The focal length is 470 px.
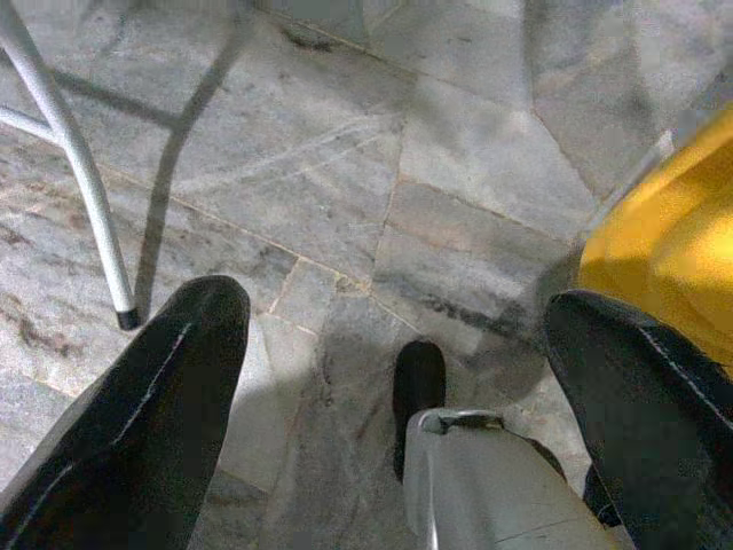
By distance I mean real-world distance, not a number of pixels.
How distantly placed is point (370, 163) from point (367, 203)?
0.059 m

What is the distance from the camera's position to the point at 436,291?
66.0cm

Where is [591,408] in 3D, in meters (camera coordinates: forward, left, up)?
(0.086, -0.041, -0.025)

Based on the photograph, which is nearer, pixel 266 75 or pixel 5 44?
pixel 5 44

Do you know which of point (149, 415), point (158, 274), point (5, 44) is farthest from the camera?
point (158, 274)

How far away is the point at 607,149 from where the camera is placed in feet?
2.209

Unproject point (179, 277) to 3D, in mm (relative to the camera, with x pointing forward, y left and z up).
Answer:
(655, 271, -5)

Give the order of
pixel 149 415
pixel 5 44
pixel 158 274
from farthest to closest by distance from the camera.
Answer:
pixel 158 274 → pixel 5 44 → pixel 149 415

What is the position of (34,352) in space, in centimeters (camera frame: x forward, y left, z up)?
(65.3, 47.7, -11.0)

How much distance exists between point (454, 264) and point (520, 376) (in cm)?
18.4

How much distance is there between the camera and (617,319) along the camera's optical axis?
7.9cm

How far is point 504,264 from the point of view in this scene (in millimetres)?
661

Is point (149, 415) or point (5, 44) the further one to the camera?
point (5, 44)

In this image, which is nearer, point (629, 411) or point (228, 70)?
point (629, 411)

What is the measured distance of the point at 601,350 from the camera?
81 millimetres

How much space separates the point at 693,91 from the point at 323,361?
26.43 inches

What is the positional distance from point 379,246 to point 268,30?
360mm

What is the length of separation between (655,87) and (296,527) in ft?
2.678

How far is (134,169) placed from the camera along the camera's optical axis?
0.664 m

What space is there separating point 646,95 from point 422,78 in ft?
1.092

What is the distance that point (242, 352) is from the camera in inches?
3.88

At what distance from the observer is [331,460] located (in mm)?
639

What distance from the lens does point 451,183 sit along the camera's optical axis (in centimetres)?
66.7
